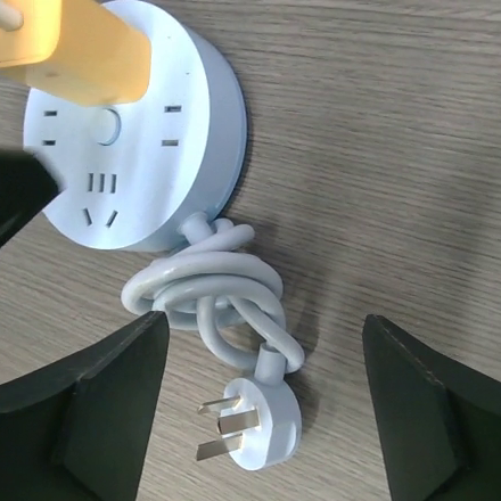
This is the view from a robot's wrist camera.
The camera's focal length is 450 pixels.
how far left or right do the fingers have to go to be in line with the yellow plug About 60 mm to the left, I think.
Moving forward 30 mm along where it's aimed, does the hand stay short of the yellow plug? Yes
